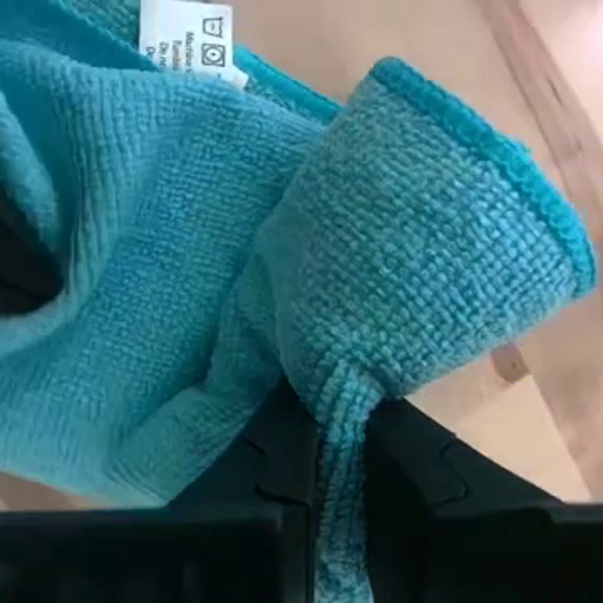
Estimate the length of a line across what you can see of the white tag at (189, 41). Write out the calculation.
Actual size ≈ 1.9 cm
Opposite edges: (141, 37), (231, 45)
Size in the image = √((231 - 141)² + (45 - 37)²) = 90 px
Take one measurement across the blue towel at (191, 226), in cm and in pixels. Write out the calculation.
Actual size ≈ 10.1 cm
Opposite edges: (96, 496), (252, 53)
Size in the image = √((252 - 96)² + (496 - 53)²) = 470 px
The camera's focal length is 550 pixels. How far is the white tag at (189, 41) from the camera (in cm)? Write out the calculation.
Depth = focal length × actual size / size in the image = 550 × 1.9 / 90 = 11.6 cm
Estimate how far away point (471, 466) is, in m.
0.066
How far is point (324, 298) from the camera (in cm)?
8.7
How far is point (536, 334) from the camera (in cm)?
15.3
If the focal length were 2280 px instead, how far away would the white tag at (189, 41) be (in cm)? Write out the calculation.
Depth = focal length × actual size / size in the image = 2280 × 1.9 / 90 = 48.1 cm
